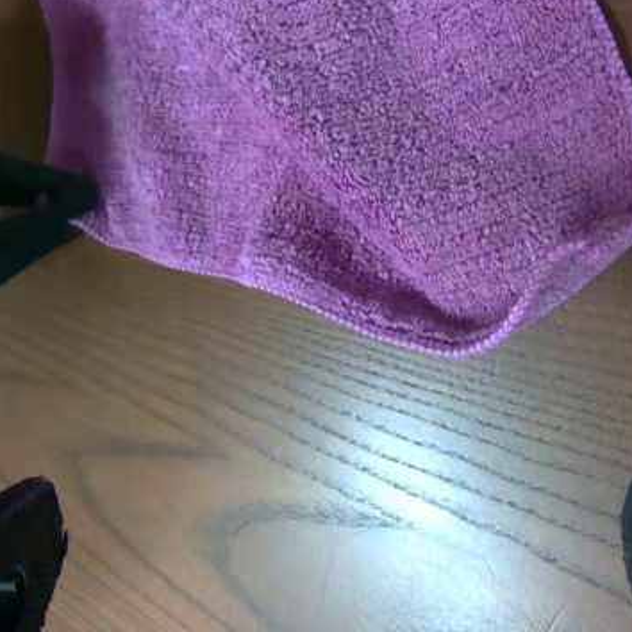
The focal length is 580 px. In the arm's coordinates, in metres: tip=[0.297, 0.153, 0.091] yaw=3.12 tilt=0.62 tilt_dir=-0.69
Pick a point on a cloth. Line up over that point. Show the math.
Cloth: pixel (368, 150)
Where the gripper would land: (493, 400)
Offset right in the picture ≈ -0.039 m
Offset up in the picture ≈ 0.080 m
Picture right, in the arm's axes = (cos(yaw), sin(yaw)) = (cos(3.12), sin(3.12)) = (-1.000, 0.022)
Picture up, in the arm's axes = (-sin(yaw), cos(yaw)) = (-0.022, -1.000)
Move = offset right × picture right + offset up × picture up = -0.039 × (-1.000, 0.022) + 0.080 × (-0.022, -1.000) = (0.037, -0.081) m
Goal = tip + move = (0.297, 0.153) + (0.037, -0.081) = (0.334, 0.072) m
Length of the move = √(0.037² + (-0.081)²) = 0.089 m
Lined up before moving (within 0.02 m)? 0.089 ≥ 0.02, so no
